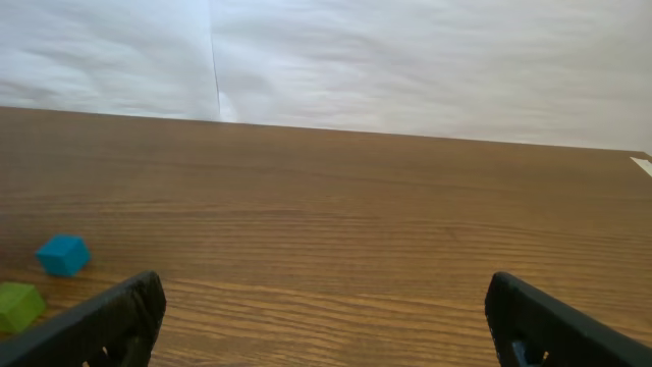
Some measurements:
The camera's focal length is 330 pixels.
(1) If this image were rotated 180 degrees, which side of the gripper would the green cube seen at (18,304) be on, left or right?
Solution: Right
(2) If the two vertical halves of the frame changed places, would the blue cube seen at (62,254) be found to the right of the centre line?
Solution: Yes
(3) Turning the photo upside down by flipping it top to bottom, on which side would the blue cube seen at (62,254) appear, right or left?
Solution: Left
